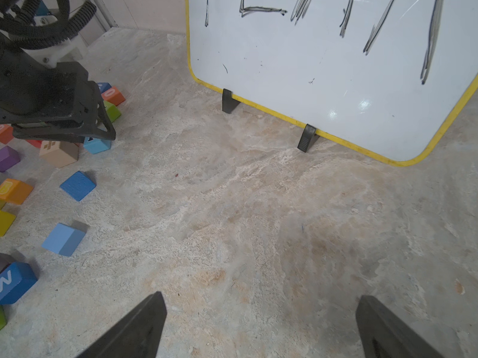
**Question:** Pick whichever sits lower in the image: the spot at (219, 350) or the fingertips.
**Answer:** the spot at (219, 350)

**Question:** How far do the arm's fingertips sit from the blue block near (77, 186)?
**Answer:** approximately 32.1 cm

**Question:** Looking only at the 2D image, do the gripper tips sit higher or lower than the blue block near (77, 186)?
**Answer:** lower

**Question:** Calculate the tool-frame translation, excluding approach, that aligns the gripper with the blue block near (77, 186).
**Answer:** left by 25.6 cm; down by 3.4 cm

